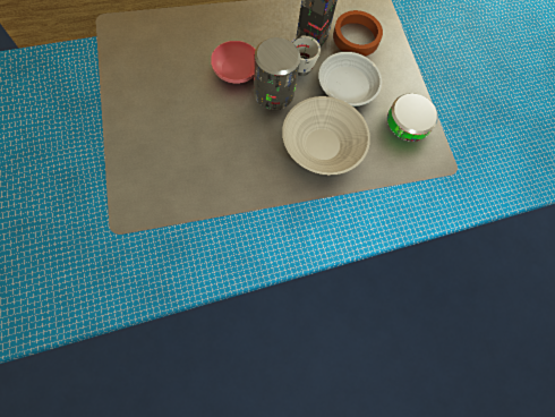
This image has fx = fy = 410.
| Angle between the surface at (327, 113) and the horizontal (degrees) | 42 |
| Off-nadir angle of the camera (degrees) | 19 |
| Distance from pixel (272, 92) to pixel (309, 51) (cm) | 13.6 |
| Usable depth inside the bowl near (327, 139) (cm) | 3.7 |
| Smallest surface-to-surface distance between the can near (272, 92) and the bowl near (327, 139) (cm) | 2.4 |
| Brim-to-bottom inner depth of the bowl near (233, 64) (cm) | 2.3 |
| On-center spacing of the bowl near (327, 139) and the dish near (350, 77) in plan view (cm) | 14.1 |
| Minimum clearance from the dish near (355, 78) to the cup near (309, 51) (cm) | 1.2 |
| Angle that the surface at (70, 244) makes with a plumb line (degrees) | 90 |
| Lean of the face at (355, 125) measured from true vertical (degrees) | 47 |
